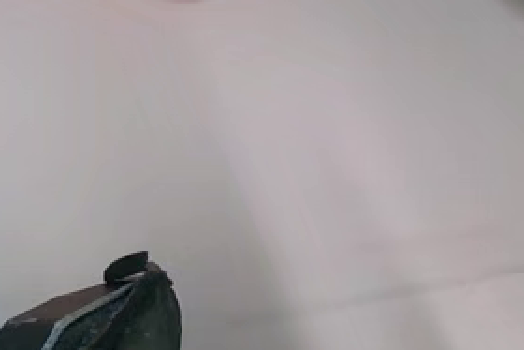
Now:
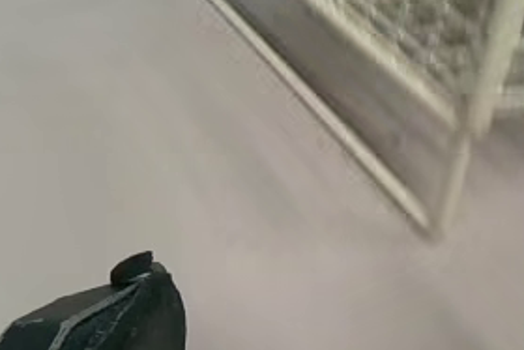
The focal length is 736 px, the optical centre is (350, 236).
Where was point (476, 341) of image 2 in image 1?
out of view
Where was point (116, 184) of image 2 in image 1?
out of view
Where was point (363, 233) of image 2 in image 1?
out of view
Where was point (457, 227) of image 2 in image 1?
out of view
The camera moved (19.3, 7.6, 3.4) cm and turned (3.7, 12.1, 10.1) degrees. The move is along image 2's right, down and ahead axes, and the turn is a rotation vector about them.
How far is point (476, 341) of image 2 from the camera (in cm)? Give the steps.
In image 1: out of view, so can't triangulate
Depth by eye: about 15.2 cm
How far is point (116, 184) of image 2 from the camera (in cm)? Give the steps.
In image 1: out of view, so can't triangulate
Depth by eye: about 17.4 cm
